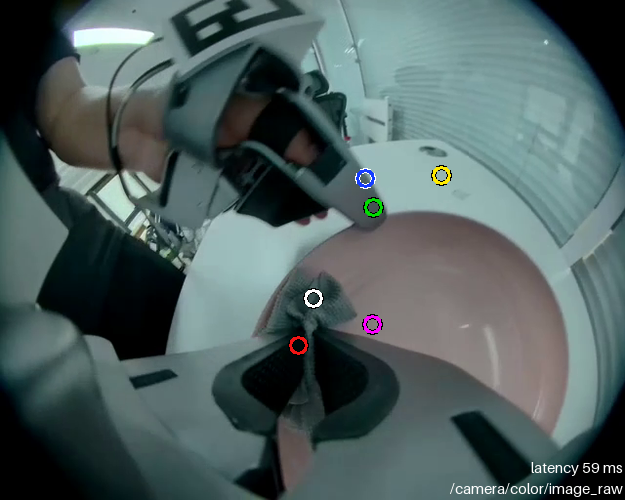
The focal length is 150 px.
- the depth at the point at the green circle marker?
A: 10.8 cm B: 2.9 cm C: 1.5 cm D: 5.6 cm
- A: 10.8 cm
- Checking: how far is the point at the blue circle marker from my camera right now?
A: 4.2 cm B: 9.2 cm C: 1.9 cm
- B: 9.2 cm
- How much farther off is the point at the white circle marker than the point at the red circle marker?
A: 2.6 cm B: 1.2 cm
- A: 2.6 cm
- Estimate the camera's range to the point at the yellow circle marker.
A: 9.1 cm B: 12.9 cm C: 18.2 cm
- C: 18.2 cm
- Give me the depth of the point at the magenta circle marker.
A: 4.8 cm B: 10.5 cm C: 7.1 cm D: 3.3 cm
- B: 10.5 cm
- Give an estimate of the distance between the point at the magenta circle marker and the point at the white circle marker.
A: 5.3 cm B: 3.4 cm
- A: 5.3 cm
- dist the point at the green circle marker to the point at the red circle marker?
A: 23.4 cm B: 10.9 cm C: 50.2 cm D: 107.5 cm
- B: 10.9 cm
